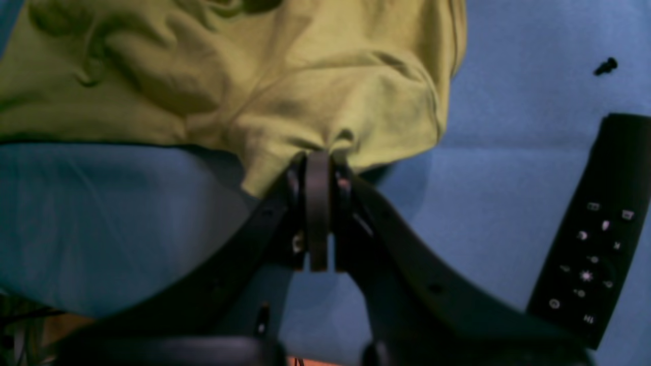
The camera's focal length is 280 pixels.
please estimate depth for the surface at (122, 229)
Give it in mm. That's 250 millimeters.
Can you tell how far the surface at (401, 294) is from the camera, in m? The surface at (401, 294) sits about 0.062 meters away.
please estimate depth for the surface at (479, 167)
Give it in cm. About 20.4 centimeters from the camera.
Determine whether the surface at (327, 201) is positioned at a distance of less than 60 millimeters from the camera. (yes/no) No
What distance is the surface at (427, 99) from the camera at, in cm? Close to 14.8 centimeters.
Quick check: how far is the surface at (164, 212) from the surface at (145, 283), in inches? The distance is about 2.4 inches.
